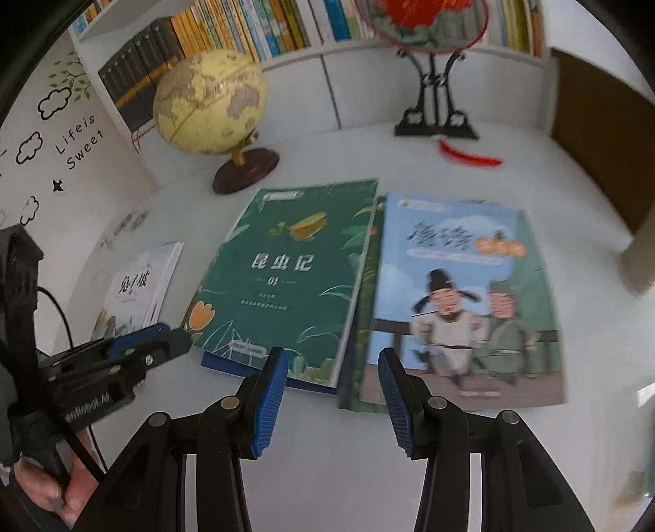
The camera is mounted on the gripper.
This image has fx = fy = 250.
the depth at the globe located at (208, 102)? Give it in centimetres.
23.3 cm
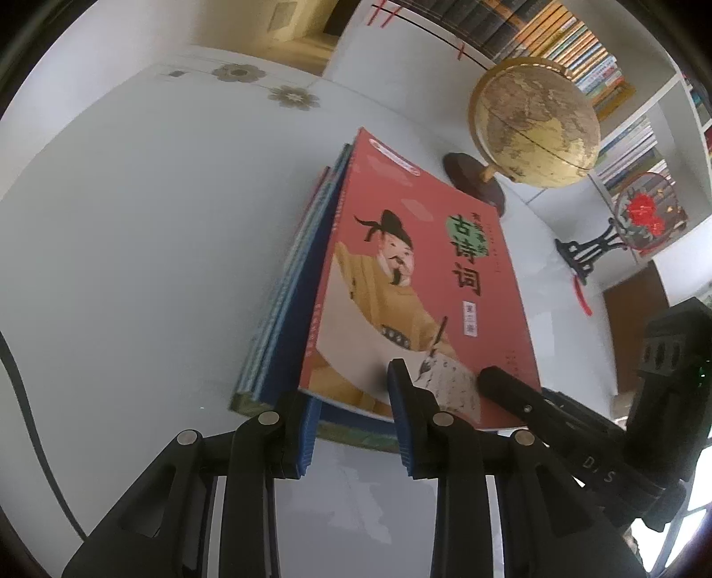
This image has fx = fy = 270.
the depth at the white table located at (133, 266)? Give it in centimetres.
15.3 cm
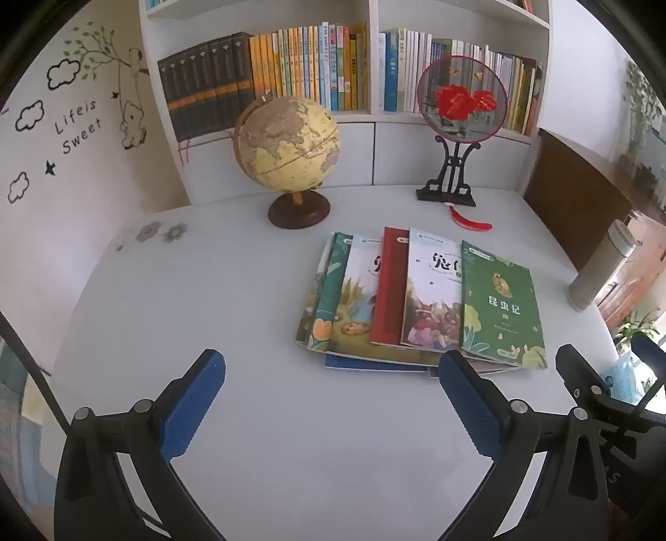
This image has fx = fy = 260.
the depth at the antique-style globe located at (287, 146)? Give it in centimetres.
35.9 cm
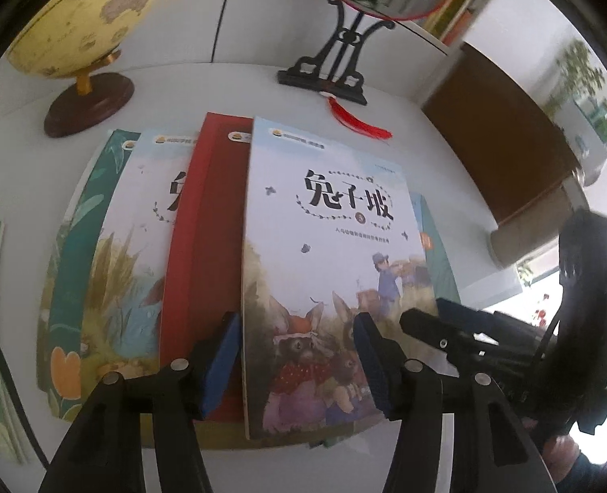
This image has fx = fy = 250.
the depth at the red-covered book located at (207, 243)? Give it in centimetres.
13.4 cm
